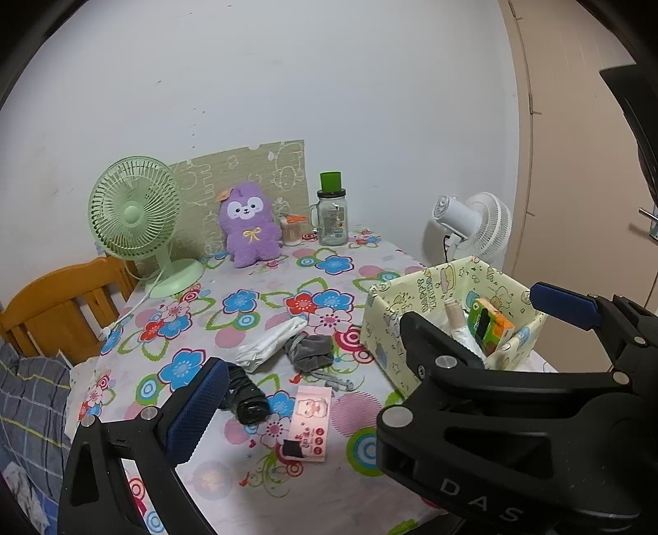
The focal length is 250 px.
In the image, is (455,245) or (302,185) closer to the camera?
(302,185)

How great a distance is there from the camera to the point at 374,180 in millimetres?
745

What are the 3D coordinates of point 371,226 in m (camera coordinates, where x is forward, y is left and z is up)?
(0.820, -0.131, 0.205)

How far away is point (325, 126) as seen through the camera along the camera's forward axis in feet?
2.013

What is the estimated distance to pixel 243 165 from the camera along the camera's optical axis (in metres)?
0.592

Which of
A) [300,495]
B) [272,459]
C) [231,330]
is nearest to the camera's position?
[300,495]

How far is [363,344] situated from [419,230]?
71.0cm

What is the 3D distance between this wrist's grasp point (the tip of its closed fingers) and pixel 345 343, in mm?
224

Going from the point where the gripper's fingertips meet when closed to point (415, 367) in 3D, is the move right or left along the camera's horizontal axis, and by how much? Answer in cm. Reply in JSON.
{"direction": "right", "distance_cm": 3.1}

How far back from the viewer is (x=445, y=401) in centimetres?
5.9

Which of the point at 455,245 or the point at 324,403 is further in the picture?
the point at 455,245

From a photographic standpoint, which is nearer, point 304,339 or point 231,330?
point 304,339

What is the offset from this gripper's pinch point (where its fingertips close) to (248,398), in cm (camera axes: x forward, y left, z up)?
(10.6, 8.7, -8.1)

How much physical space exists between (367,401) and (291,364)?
11.3cm

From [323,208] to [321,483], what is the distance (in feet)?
1.847

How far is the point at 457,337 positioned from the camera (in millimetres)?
269

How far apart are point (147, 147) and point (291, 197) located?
0.448 meters

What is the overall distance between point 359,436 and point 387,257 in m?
0.422

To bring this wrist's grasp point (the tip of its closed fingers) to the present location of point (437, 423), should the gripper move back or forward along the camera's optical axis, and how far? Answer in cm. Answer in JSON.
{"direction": "back", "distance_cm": 7.9}

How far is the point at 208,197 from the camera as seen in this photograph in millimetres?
596

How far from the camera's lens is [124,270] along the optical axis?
53.7 centimetres

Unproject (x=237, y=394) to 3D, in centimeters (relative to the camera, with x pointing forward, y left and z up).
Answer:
(24.5, 10.2, -11.6)

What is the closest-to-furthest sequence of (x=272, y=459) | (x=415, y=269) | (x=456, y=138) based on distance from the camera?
(x=272, y=459)
(x=415, y=269)
(x=456, y=138)

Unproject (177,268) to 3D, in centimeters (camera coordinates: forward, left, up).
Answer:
(56.1, 39.3, 4.8)

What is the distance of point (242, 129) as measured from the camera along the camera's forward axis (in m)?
0.541

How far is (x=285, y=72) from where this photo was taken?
492mm

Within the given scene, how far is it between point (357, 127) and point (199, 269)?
59.5cm
